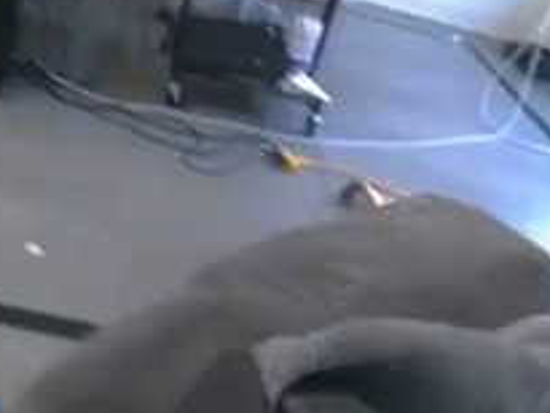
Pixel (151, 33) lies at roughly 11 feet from the camera.
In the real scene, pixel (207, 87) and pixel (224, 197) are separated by 3 feet, point to point.
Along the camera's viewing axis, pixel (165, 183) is 8 feet out.
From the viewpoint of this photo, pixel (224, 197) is 8 feet away.
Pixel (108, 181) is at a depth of 8 feet.
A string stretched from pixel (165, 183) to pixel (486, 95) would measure 7 feet.
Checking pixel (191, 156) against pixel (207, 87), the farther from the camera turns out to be pixel (207, 87).
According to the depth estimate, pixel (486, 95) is 14 feet from the camera.
